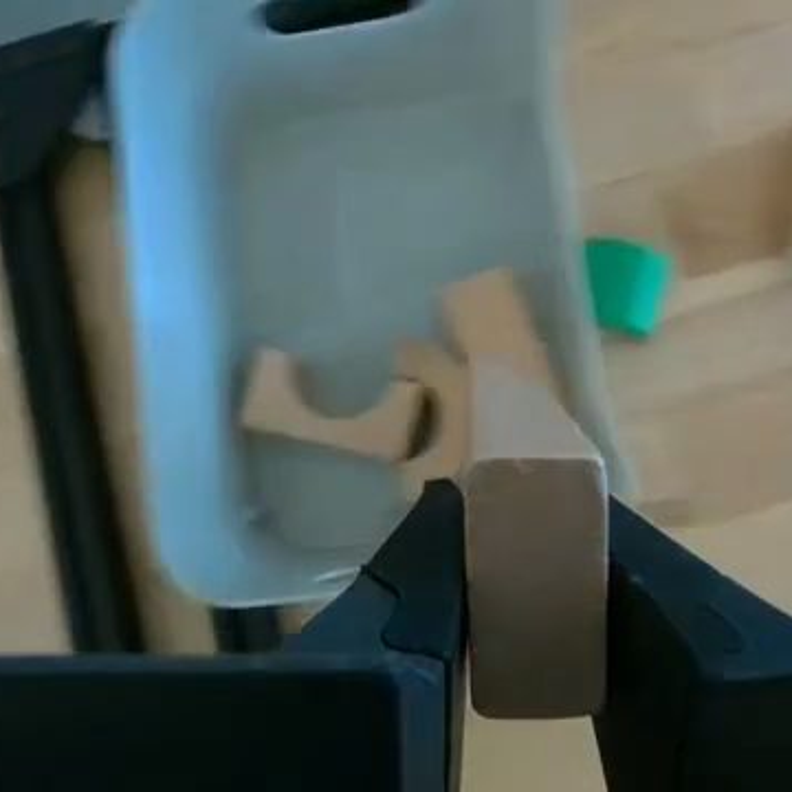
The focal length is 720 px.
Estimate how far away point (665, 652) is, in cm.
6.9
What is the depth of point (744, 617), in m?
0.068
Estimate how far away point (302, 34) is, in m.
0.248
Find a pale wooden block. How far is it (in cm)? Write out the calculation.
Location: (533, 551)
Endpoints: (465, 535), (608, 535)
Size in pixels = 608 − 465 = 143 px
Real size ≈ 1.6 cm
Depth = focal length × real size ÷ size in pixels = 720 × 1.6 ÷ 143 = 8.1 cm
